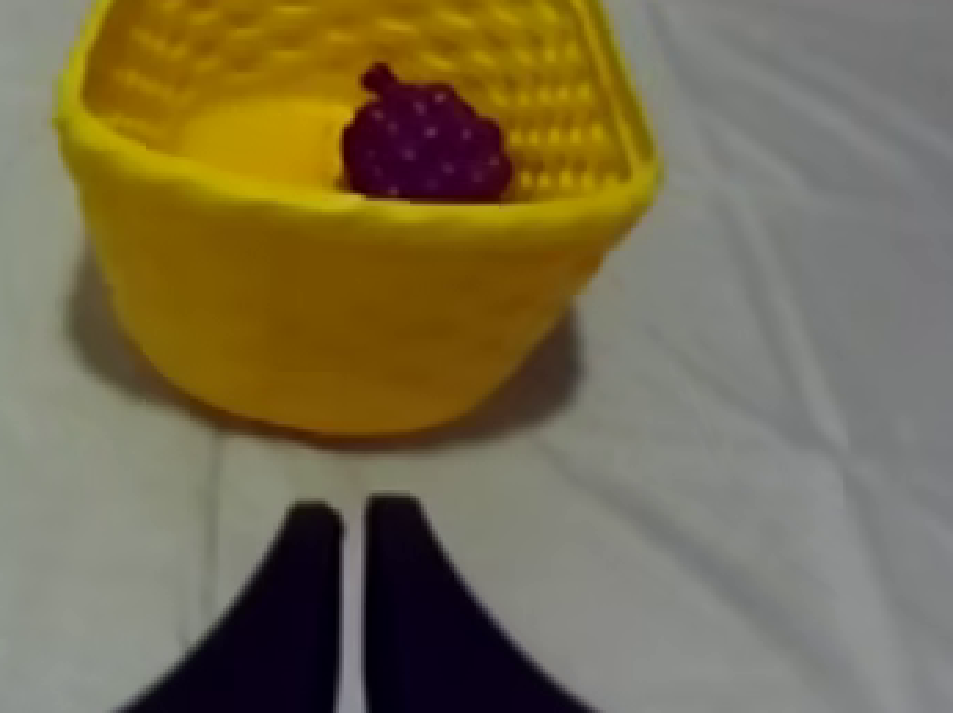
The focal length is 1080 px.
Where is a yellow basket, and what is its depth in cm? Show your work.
Location: (323, 317)
Edges: (72, 52), (601, 263)
Size in pixels = √((601 − 72)² + (263 − 52)²) = 570 px
Real size ≈ 16.6 cm
Depth = focal length × real size / size in pixels = 1080 × 16.6 / 570 = 31.5 cm
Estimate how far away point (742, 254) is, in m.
0.467
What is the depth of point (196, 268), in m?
0.290
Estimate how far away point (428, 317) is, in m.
0.300
